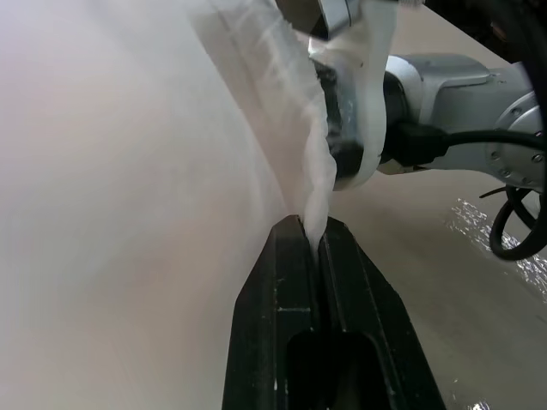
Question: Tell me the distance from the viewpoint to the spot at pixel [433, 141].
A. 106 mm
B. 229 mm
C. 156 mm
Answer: C

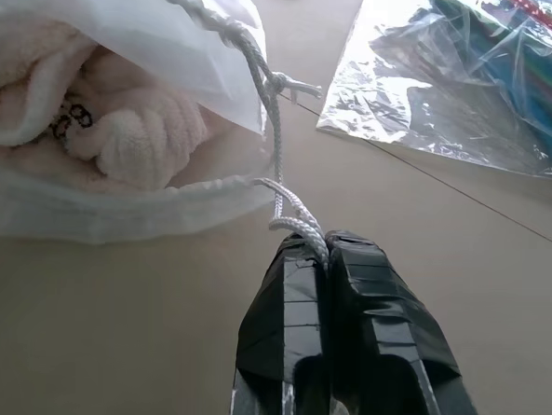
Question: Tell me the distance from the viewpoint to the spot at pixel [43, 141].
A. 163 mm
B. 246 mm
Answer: A

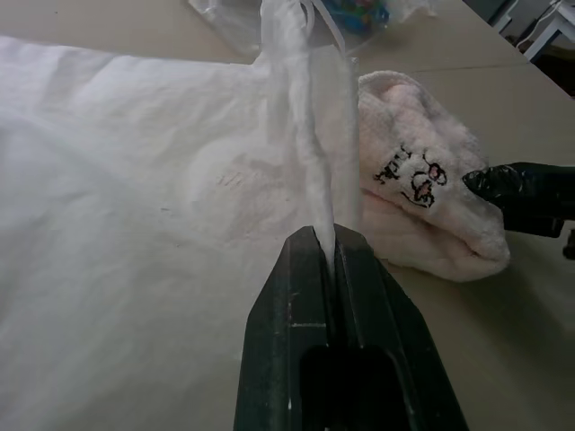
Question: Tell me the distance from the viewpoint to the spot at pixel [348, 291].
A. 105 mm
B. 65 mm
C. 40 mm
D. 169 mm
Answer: B

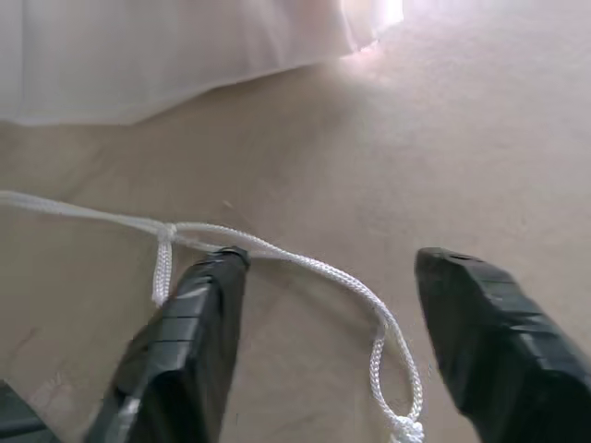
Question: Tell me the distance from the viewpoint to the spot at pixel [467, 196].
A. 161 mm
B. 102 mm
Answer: A

